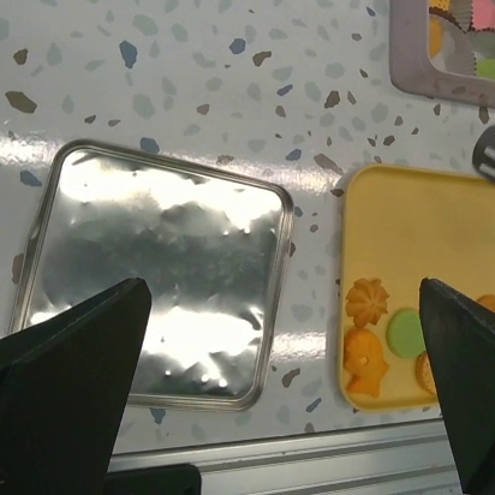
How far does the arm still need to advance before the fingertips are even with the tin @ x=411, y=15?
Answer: 33.1 cm
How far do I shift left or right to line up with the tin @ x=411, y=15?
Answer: 10.4 cm right
